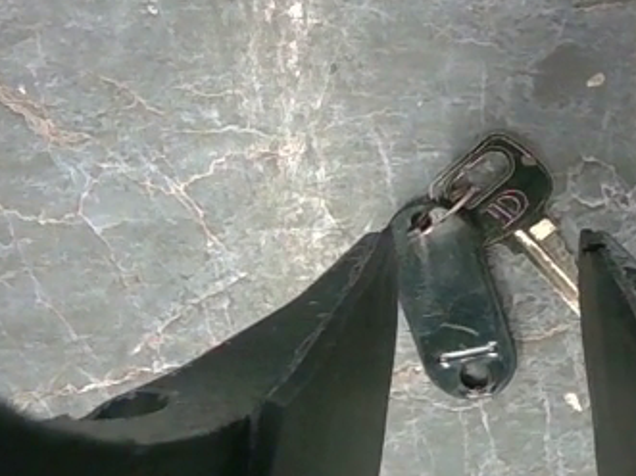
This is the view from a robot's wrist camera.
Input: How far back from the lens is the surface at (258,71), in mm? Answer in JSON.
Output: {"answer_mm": 180}
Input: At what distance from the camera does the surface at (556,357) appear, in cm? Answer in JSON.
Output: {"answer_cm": 18.5}
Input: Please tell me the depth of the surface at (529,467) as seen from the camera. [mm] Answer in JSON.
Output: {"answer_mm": 197}
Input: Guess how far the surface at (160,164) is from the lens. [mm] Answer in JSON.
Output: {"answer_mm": 194}
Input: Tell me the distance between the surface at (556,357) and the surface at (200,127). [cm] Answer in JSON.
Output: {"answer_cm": 9.4}
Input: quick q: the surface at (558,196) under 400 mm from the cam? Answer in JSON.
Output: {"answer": true}
